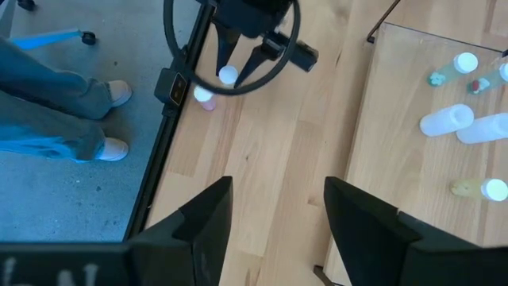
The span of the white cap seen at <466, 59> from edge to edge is 3 centimeters.
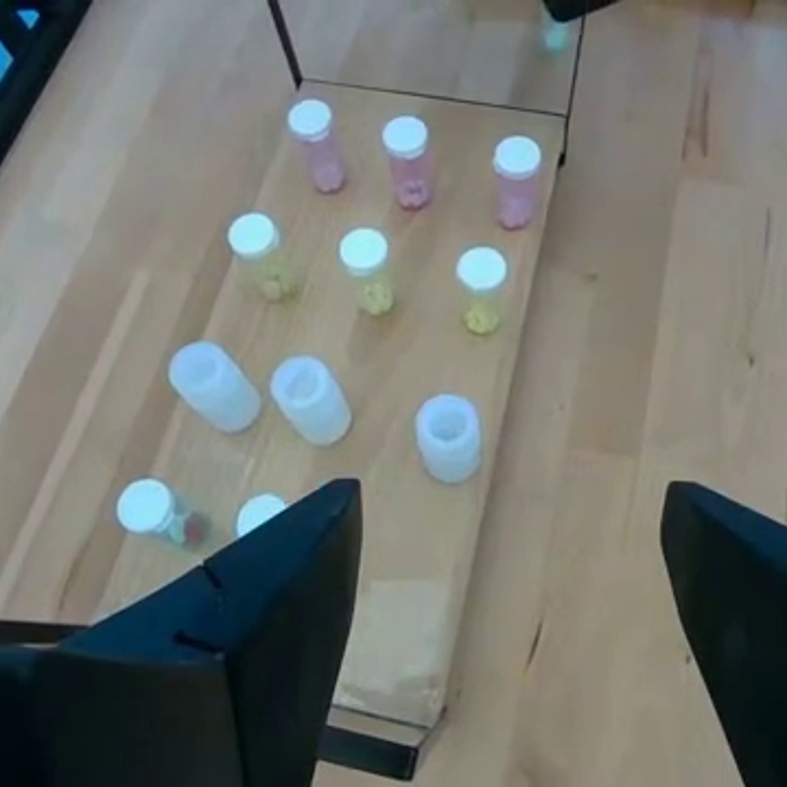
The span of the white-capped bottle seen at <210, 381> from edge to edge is 3 centimeters.
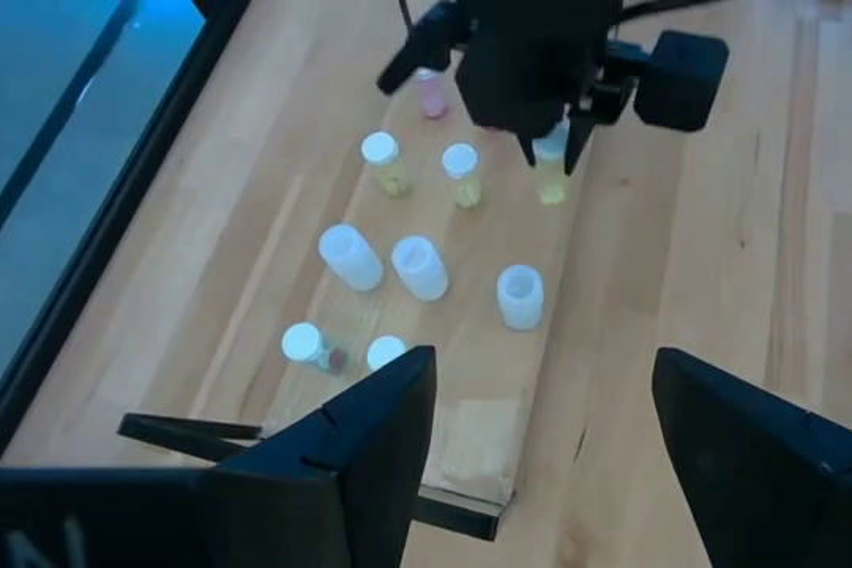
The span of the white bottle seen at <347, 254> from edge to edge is 3 centimeters.
